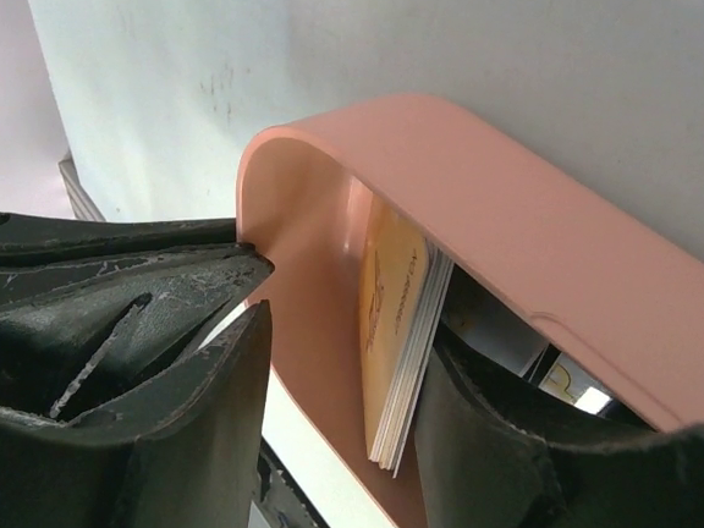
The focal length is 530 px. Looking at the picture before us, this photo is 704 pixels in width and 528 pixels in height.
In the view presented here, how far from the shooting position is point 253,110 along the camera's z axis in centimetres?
20.2

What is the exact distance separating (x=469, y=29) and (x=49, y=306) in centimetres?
12.5

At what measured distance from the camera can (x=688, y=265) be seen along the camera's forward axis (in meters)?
0.090

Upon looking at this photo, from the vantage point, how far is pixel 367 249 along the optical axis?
0.159m

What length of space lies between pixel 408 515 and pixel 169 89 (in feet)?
0.716

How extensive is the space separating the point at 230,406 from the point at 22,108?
545 mm

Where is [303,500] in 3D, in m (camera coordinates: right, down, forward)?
(-0.034, 0.167, 0.375)

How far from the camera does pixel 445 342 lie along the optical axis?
0.368ft

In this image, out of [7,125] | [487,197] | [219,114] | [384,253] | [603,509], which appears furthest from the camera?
[7,125]

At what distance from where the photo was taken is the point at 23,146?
1.746 feet

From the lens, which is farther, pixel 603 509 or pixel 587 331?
pixel 587 331

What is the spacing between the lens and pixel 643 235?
0.310 feet

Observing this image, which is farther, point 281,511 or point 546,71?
point 281,511

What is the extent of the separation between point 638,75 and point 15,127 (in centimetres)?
58.2

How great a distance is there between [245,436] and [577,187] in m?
0.082

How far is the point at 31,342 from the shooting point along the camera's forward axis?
0.151m

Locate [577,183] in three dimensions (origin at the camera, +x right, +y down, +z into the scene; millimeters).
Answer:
(44, -16, 103)

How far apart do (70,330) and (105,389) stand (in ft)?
0.083

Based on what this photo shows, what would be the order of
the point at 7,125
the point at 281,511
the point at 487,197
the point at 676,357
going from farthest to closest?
the point at 7,125 → the point at 281,511 → the point at 487,197 → the point at 676,357

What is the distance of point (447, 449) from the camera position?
93mm

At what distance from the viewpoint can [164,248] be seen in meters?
0.152

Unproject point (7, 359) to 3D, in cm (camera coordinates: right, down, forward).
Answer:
(-10.1, 2.8, 15.2)

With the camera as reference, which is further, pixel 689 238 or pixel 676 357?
pixel 689 238
